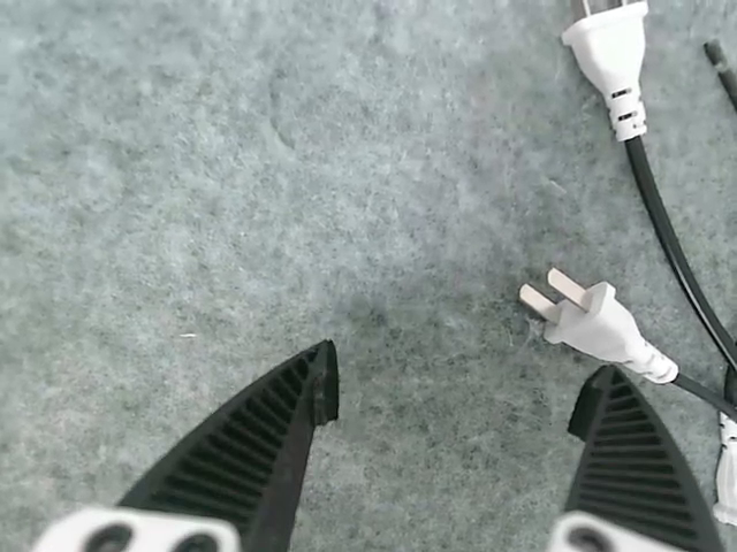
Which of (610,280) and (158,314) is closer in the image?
(158,314)

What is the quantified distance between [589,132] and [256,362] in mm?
131

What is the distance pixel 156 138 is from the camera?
0.493 feet

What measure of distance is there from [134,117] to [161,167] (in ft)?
0.052

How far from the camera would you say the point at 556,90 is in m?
0.171

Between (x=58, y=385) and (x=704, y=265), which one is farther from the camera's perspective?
(x=704, y=265)

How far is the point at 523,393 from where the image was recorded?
0.172m

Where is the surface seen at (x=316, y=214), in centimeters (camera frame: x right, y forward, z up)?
(-1.4, 15.8, 1.7)

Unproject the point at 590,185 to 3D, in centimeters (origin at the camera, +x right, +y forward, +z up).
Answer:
(7.5, 17.5, 2.8)

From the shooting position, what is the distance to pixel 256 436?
0.099m

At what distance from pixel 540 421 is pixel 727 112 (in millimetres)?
128

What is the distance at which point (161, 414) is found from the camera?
0.500ft

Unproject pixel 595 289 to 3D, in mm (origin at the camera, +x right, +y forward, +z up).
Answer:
(70, 158, -6)

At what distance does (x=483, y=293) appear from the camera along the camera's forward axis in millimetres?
169

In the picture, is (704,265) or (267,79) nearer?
(267,79)

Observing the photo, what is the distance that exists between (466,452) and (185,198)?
11.8 centimetres

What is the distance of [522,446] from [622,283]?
65 mm

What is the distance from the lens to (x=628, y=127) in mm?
172

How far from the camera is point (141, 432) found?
0.497 feet

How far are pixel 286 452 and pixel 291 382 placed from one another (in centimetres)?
2.0

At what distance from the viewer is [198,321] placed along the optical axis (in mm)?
153
